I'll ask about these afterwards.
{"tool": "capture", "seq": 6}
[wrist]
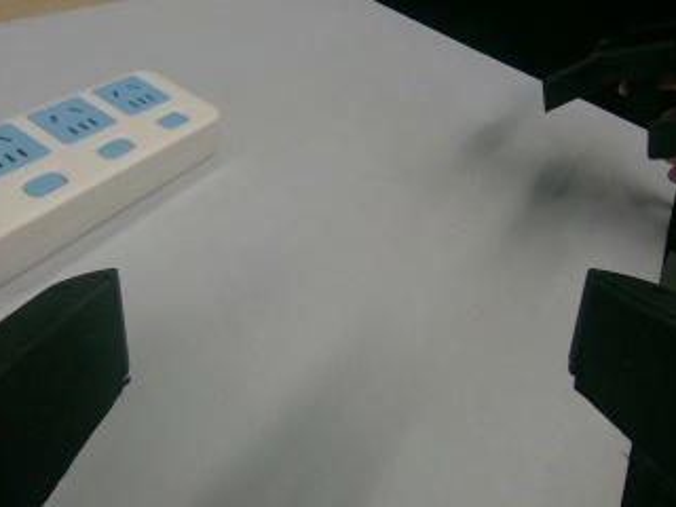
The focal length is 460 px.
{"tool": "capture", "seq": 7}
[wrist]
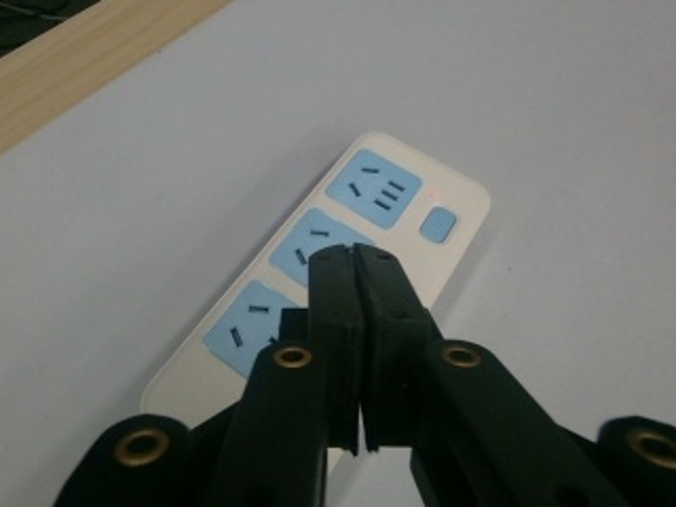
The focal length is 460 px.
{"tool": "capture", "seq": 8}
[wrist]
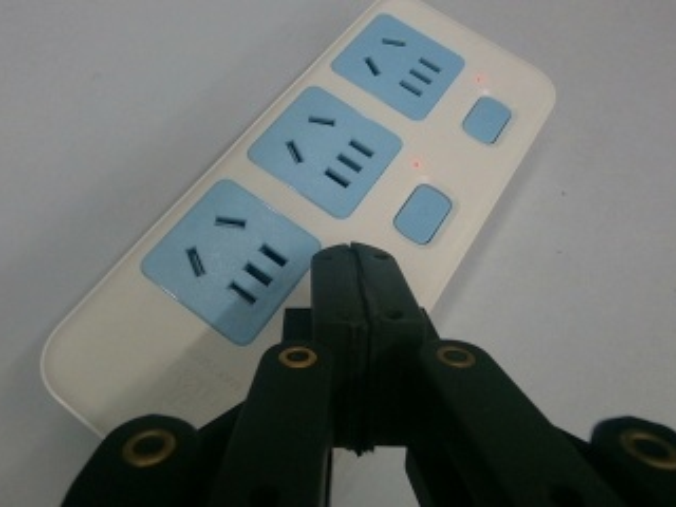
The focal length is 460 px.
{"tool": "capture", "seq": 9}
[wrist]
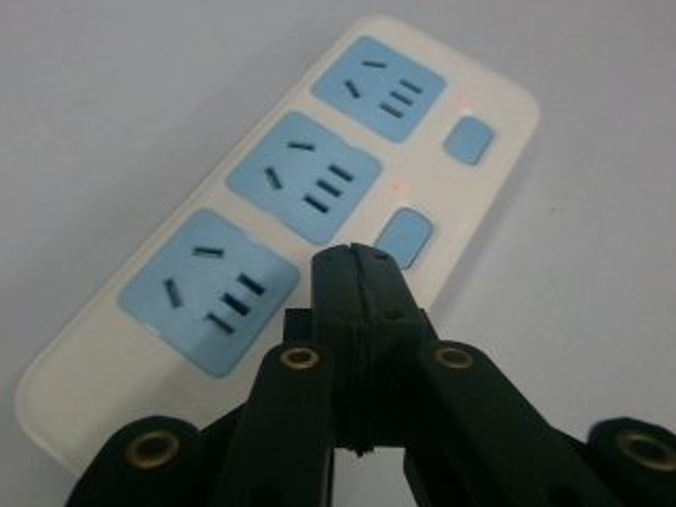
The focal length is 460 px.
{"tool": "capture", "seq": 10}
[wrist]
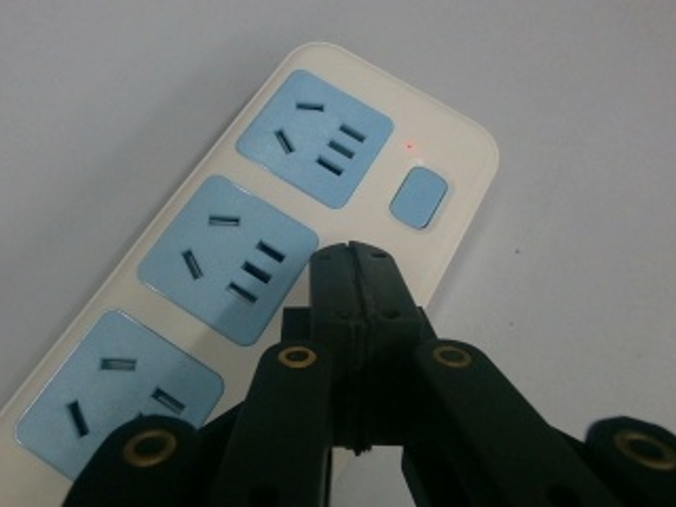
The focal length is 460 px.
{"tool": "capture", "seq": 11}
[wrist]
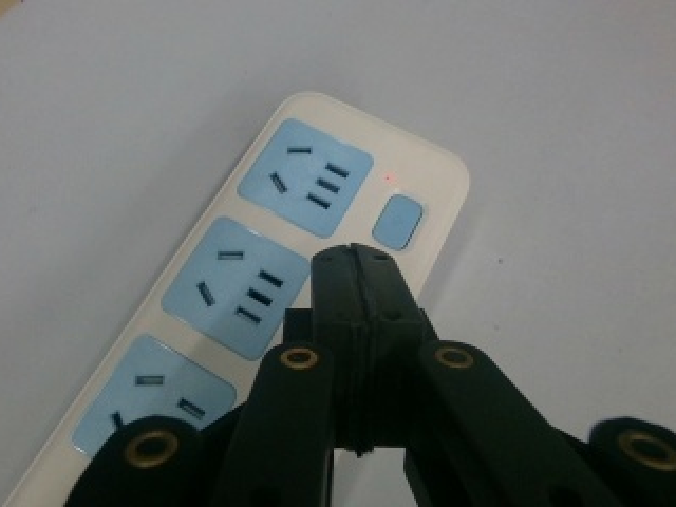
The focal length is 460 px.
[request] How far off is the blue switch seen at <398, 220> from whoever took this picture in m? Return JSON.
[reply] {"estimate_m": 0.145}
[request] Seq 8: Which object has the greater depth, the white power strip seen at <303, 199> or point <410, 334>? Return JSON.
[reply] {"estimate": "white power strip seen at <303, 199>"}
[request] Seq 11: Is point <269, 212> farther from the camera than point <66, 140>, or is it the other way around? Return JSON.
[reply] {"estimate": "point <66, 140>"}
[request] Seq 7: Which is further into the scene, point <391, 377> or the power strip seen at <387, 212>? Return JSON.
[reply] {"estimate": "power strip seen at <387, 212>"}
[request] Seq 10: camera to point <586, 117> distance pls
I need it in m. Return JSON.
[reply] {"estimate_m": 0.182}
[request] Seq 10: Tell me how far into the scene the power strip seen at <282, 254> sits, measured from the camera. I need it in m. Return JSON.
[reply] {"estimate_m": 0.115}
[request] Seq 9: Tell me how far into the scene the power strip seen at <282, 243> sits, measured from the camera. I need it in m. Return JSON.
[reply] {"estimate_m": 0.121}
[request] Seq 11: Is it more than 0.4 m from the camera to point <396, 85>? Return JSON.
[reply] {"estimate": false}
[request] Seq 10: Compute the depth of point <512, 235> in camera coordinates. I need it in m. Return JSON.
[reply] {"estimate_m": 0.161}
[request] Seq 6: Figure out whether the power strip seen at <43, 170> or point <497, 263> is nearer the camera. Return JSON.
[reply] {"estimate": "power strip seen at <43, 170>"}
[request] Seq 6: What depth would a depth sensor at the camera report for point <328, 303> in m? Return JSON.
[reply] {"estimate_m": 0.242}
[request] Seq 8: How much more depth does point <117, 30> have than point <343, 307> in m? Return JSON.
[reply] {"estimate_m": 0.091}
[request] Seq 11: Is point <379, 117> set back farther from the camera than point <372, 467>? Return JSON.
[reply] {"estimate": true}
